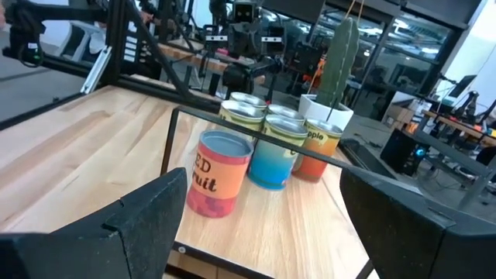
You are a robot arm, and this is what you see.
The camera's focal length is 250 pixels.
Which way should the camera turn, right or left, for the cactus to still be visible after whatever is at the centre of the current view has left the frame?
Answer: right
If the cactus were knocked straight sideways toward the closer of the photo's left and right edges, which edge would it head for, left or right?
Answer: right
